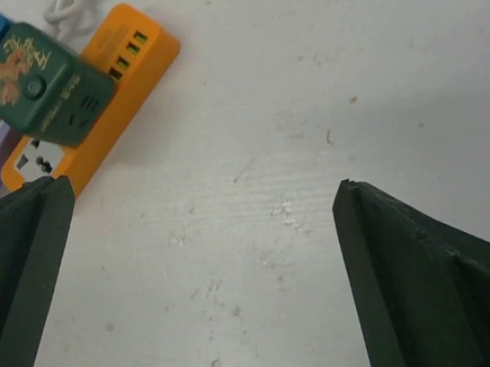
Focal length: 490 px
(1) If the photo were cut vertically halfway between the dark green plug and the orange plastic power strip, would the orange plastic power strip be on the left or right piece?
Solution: Right.
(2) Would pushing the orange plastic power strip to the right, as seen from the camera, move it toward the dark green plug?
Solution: No.
